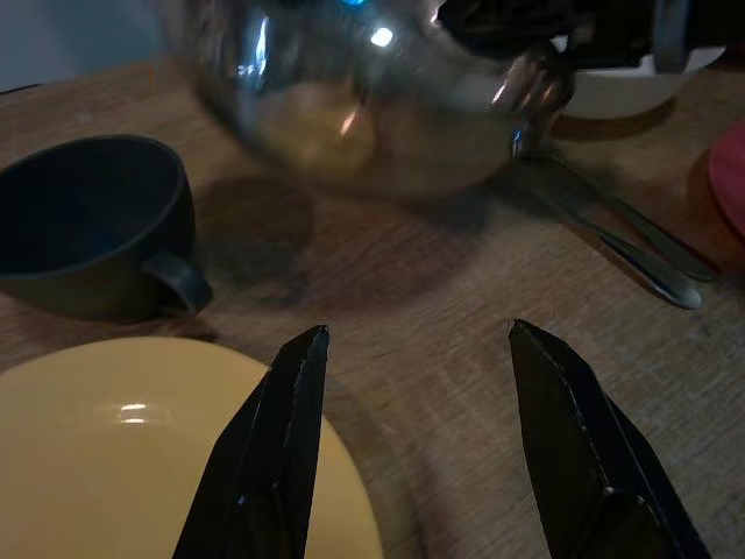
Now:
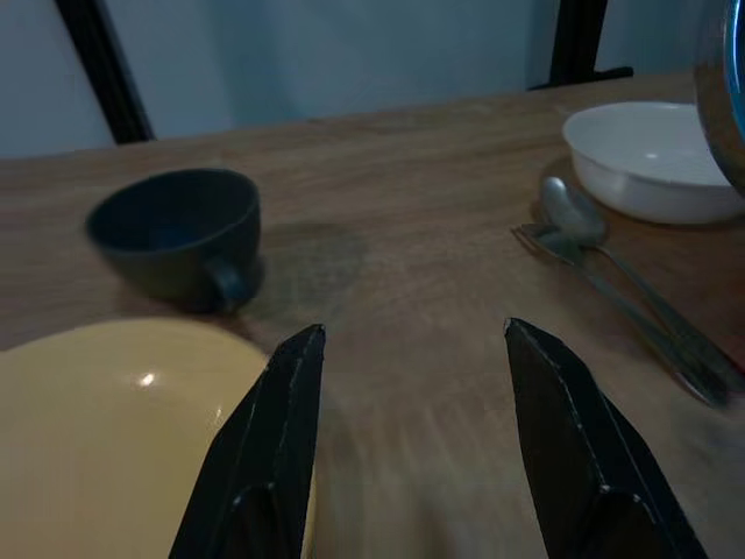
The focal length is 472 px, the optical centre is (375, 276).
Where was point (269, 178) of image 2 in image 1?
[163, 132]
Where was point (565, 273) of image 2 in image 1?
[525, 189]
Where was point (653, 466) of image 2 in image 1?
on the gripper
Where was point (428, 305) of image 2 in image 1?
[402, 252]
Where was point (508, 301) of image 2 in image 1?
[480, 230]
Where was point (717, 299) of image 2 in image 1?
[668, 191]
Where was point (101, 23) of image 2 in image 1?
out of view
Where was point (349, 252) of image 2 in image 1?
[293, 206]
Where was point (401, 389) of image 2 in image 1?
[407, 354]
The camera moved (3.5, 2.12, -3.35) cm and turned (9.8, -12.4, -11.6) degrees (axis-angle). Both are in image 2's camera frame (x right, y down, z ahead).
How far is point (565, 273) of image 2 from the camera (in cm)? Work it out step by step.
Match in image 1: (525, 189)
Lens distortion: small
With the camera's turn undone = (525, 189) rotated by (-9.8, 12.4, 11.6) degrees = (653, 311)
Disparity in x = 653 − 565 = 88 px
Pixels from centre = 653 − 375 = 278 px
Depth = (focal length × move right − pixels from centre × move ahead) / disparity = (472 × 3.5 − 278 × (-3.35)) / 88 = (1652 − (-931.3)) / 88 = 2583.3 / 88 = 29.4 cm
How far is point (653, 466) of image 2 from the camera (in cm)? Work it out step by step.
Match in image 1: it moves with the camera, so can't triangulate
Estimated depth ≈ 6.6 cm
